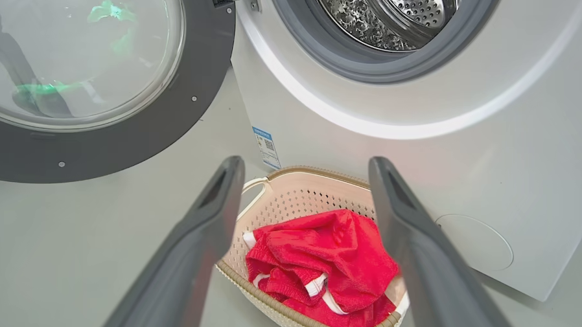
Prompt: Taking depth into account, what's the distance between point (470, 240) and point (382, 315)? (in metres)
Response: 0.148

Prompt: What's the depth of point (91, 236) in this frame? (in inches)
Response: 26.1

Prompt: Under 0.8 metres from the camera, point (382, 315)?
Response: Yep.

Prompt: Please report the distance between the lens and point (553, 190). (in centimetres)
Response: 30.5

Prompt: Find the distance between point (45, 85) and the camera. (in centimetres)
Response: 33.5

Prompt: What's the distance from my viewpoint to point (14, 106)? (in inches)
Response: 12.8

